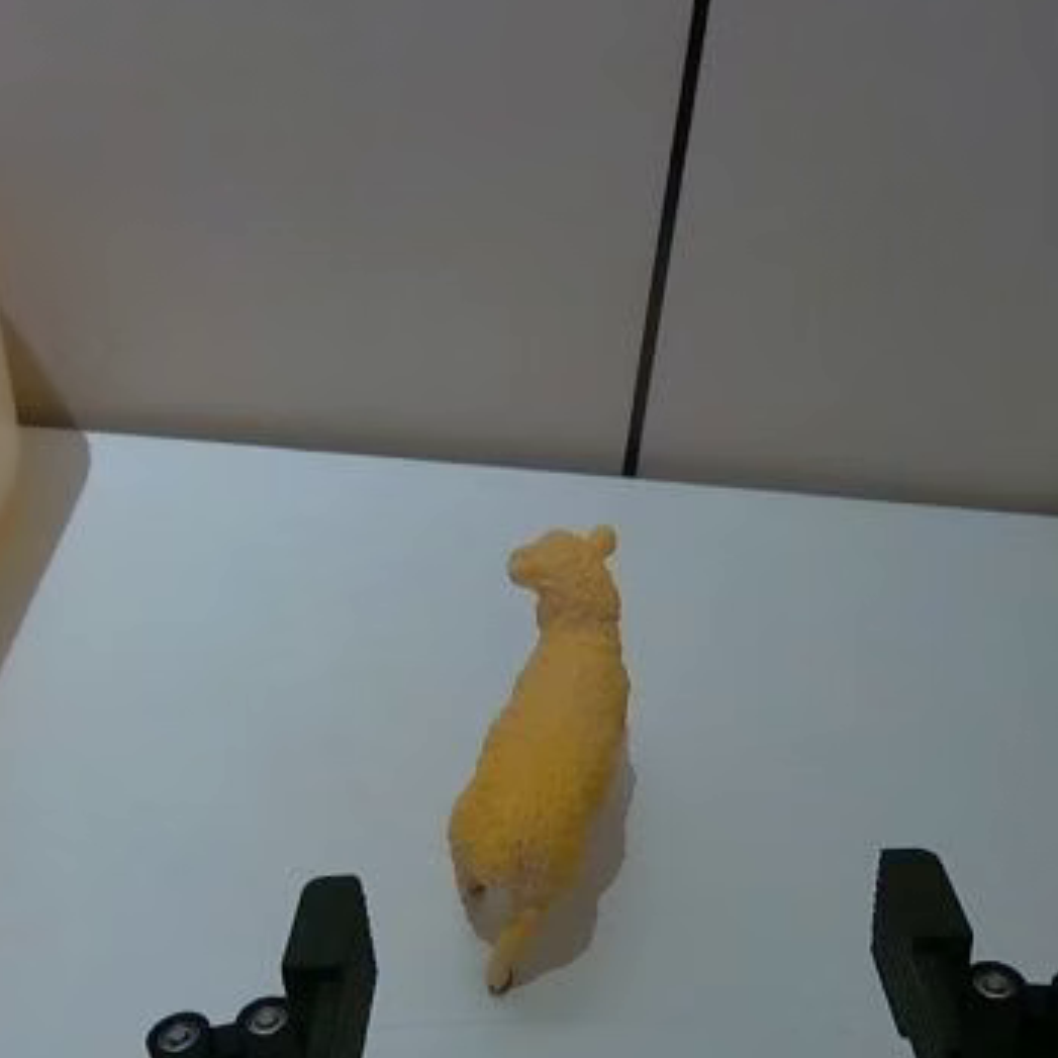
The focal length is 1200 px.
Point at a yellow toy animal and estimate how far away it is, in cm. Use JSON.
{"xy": [544, 753], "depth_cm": 24.1}
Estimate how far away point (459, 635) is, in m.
0.339
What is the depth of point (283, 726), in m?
0.309
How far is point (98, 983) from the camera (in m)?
0.256
